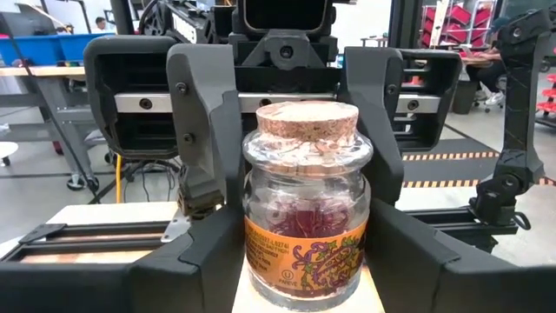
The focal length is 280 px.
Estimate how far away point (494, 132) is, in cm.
337.2
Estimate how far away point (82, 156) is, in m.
2.339
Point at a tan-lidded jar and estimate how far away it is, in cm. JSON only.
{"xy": [307, 151], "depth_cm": 7.2}
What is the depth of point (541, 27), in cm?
46.6
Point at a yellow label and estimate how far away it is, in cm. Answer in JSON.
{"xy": [307, 266], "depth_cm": 8.0}
